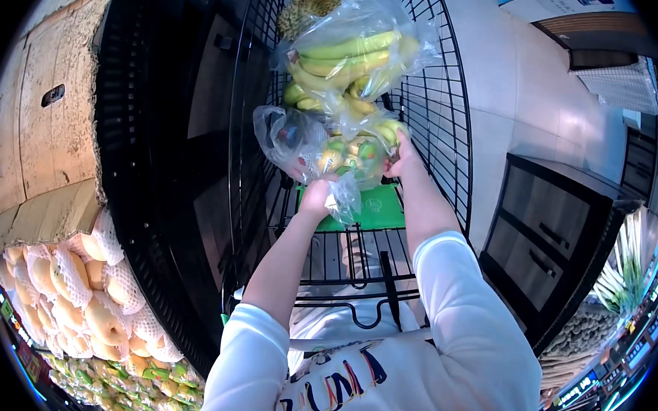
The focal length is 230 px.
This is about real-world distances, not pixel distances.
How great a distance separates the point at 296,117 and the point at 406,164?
12.30 inches

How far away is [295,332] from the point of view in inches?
23.02

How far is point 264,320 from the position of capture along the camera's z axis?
0.886ft

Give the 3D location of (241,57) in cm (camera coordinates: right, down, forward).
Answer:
(-26.1, -43.2, 54.4)

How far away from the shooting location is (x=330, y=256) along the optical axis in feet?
2.91

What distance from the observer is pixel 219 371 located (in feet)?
0.67

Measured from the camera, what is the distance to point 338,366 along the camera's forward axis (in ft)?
0.87

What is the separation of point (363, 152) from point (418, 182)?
0.19 m

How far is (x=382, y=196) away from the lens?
1.956 feet

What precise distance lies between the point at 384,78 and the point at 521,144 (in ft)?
4.85

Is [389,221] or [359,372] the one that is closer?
[359,372]

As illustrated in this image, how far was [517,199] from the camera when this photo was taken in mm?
1133

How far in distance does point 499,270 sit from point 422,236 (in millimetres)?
1431

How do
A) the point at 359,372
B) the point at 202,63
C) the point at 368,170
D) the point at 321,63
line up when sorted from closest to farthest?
the point at 359,372 → the point at 202,63 → the point at 321,63 → the point at 368,170

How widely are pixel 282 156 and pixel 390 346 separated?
428 millimetres

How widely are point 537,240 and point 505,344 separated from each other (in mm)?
1276

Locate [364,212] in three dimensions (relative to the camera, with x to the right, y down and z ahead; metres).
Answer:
(0.085, 0.017, 0.549)

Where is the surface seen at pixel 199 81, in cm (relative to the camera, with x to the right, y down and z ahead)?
(-28.2, -26.6, 38.8)

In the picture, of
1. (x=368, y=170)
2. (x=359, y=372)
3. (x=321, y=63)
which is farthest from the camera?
(x=368, y=170)

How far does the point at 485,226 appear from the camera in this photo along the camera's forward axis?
140.2 centimetres

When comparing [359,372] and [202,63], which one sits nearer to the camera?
[359,372]

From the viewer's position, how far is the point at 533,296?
2.829 feet
